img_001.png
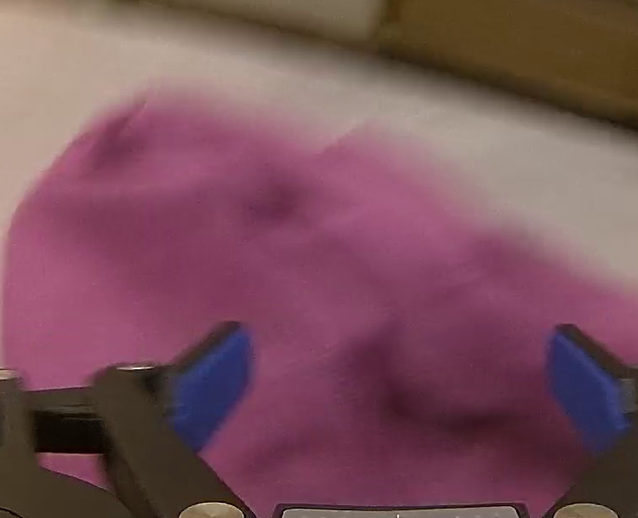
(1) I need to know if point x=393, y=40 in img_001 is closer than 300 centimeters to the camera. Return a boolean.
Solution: True
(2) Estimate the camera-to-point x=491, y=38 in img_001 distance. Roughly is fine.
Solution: Approximately 122 centimeters
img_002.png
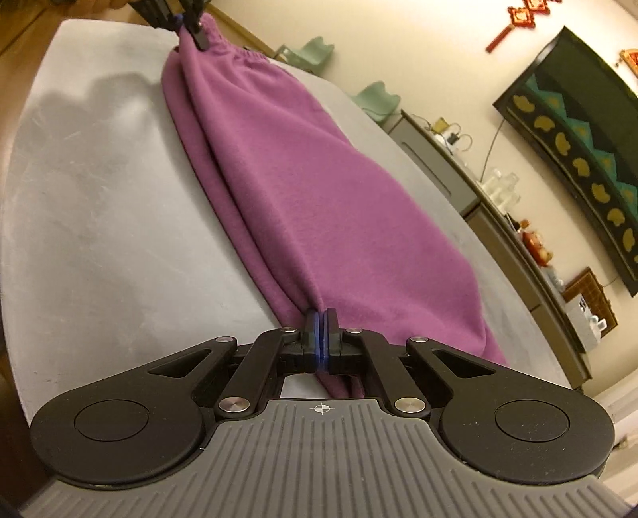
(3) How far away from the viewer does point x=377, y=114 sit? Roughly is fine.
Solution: Approximately 167 centimeters
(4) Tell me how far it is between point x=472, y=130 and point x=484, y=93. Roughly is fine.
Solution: Approximately 26 centimeters
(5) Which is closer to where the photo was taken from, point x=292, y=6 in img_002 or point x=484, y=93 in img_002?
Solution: Point x=484, y=93 in img_002
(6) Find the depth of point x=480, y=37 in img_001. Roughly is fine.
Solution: Approximately 123 centimeters
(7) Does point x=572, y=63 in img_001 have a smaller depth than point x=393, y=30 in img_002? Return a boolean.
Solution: True
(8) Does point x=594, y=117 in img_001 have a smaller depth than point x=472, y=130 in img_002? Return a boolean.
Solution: True
